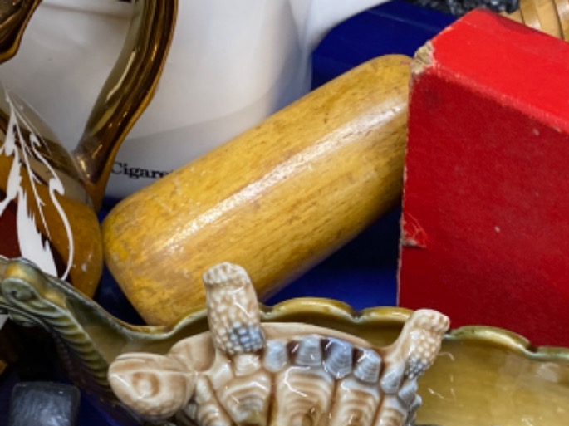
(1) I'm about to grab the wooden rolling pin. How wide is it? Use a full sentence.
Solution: The wooden rolling pin is approximately 2.0 inches in width.
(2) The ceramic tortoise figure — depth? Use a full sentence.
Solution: Relative to the camera, the ceramic tortoise figure sits at a depth of 17.1 inches.
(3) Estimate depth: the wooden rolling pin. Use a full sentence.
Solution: The wooden rolling pin sits 20.1 inches from the camera.
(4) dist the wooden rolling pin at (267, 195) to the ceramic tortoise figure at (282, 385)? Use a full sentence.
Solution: The segment joining the wooden rolling pin at (267, 195) and the ceramic tortoise figure at (282, 385) has a length of 3.9 inches.
